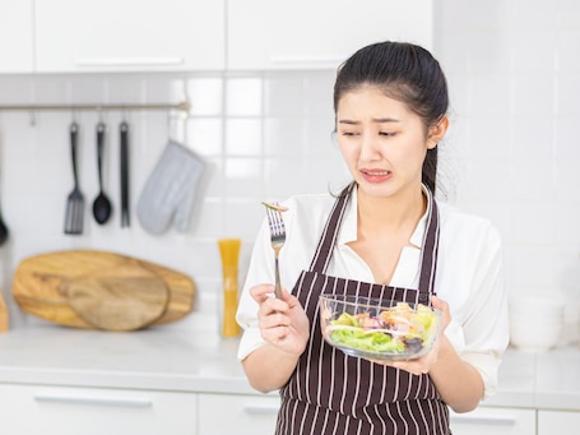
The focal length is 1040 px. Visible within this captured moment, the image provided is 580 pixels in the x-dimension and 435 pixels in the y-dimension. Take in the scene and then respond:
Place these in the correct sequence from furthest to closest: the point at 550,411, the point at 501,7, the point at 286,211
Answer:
the point at 501,7
the point at 550,411
the point at 286,211

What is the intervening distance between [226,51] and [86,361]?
91cm

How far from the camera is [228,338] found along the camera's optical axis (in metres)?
3.10

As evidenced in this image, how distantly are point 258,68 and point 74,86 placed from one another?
0.78m

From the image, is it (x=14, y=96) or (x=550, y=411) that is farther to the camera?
(x=14, y=96)

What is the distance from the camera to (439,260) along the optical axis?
1.85 meters

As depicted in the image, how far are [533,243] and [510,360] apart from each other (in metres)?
0.41

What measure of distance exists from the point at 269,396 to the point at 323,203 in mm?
812

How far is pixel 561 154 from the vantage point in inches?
120

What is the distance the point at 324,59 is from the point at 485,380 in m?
1.17

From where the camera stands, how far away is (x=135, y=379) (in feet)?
8.61

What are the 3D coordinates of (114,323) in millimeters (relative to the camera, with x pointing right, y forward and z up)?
(-542, 3193, -326)

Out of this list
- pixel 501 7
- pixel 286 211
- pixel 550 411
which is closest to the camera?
pixel 286 211

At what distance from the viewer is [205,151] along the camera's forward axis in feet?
10.6

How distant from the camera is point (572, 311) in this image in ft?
10.1

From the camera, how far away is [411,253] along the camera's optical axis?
1856 mm

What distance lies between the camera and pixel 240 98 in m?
3.19

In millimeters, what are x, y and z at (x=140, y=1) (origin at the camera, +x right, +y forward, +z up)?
(-406, 2808, 586)

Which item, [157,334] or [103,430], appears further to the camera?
[157,334]

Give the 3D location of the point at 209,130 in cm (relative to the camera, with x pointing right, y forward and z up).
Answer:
(-25, 322, 27)

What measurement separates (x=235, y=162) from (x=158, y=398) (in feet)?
2.85

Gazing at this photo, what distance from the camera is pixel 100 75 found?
3249 mm

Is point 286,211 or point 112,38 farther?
point 112,38
